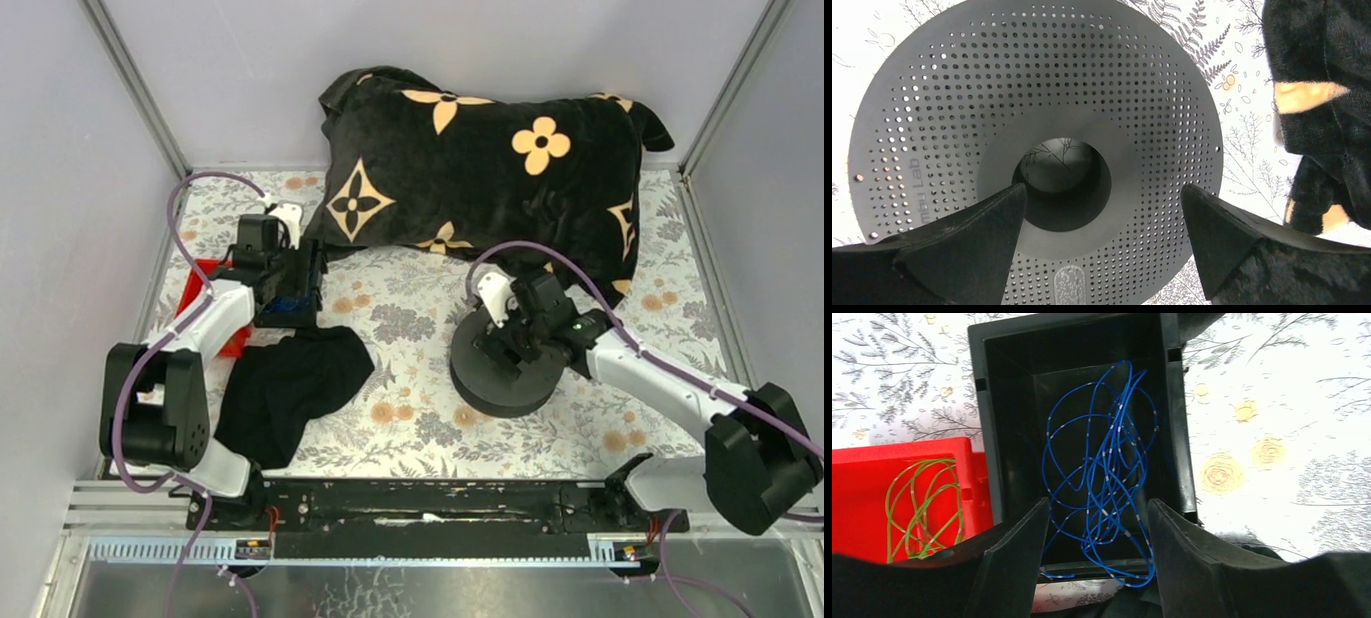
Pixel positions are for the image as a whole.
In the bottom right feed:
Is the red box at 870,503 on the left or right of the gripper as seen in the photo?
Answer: left
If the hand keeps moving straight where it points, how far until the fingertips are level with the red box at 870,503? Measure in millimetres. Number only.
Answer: 29
